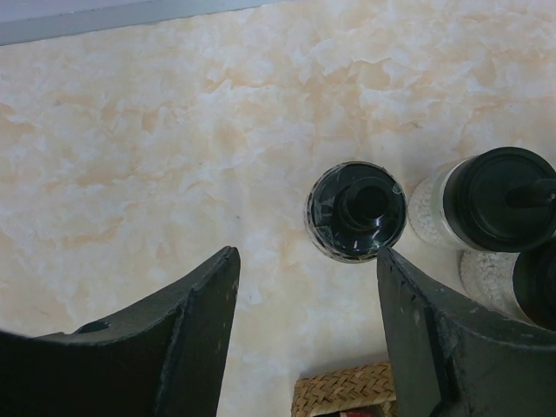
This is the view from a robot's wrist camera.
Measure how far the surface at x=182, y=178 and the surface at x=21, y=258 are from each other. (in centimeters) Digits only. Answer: 15.8
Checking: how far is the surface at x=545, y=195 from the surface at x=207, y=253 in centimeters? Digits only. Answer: 25.1
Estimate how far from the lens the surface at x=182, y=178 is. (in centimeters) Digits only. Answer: 33.6
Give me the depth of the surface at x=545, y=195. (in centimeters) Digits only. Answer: 16.9
